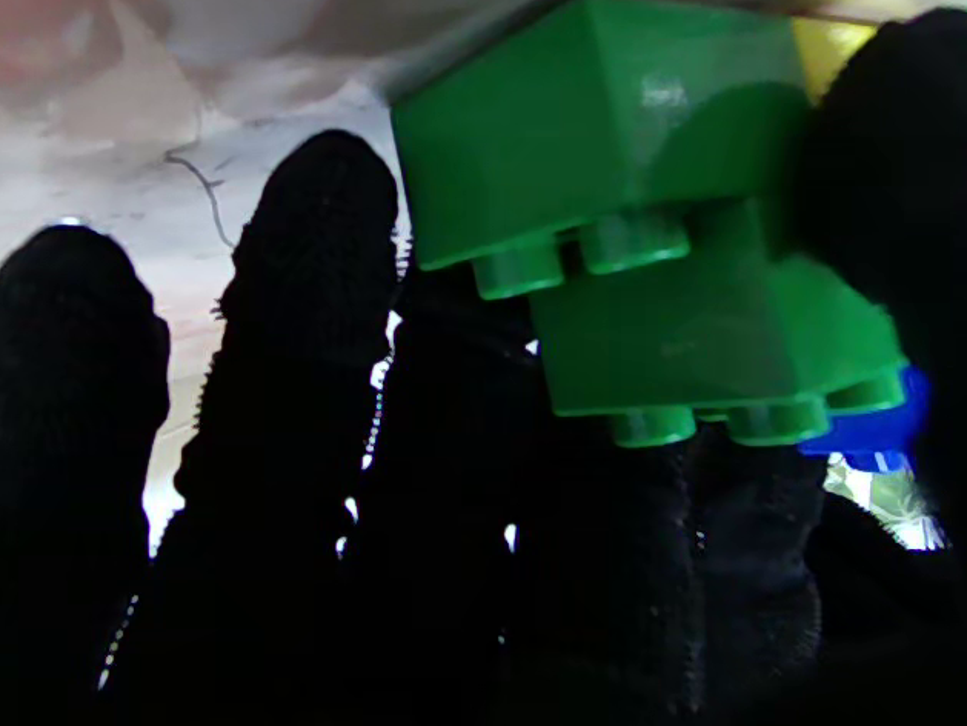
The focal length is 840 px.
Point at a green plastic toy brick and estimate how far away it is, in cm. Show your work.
Pixel: (592, 149)
Endpoints: (558, 5), (694, 418)
Span in pixels = sqrt((694 - 558)**2 + (418 - 5)**2) = 435 px
Physical span ~ 4.1 cm
Depth = focal length * physical span / span in pixels = 840 * 4.1 / 435 = 7.9 cm
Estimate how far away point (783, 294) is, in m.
0.076
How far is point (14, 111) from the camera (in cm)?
7.8
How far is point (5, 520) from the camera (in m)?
0.094
